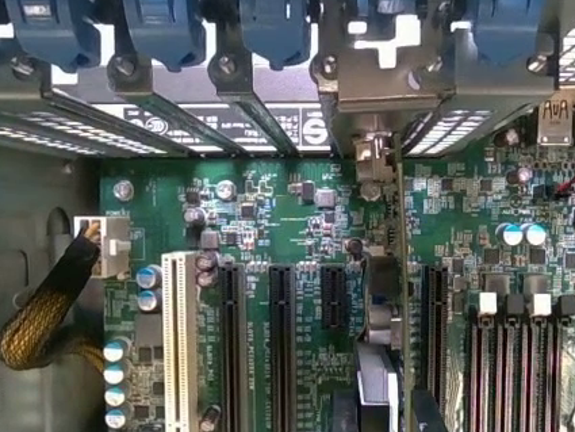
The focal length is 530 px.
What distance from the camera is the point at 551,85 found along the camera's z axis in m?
0.102

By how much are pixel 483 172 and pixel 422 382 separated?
8.8 centimetres

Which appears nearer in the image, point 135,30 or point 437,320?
point 135,30

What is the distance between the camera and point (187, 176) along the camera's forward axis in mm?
221

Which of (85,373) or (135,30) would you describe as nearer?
(135,30)

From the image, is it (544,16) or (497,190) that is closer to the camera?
(544,16)

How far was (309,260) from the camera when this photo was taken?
21.6 cm

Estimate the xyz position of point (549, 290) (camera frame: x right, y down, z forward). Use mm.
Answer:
(106, 30, 205)

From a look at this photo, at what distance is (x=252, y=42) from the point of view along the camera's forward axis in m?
0.099

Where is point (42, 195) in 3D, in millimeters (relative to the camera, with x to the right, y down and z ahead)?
(-87, -7, 200)

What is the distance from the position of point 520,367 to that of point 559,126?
3.79 inches

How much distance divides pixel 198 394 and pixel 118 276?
58 mm

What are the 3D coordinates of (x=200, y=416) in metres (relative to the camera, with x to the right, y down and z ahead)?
(-0.035, 0.082, 0.218)

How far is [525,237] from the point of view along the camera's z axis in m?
0.205

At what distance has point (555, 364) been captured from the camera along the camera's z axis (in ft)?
0.664

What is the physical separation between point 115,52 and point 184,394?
0.472 feet

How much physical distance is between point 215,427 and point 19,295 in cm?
8.9

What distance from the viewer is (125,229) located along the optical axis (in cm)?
21.9

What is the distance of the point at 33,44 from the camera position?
10.2 centimetres

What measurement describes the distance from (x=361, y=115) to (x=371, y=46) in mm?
21

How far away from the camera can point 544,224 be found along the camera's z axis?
0.206m
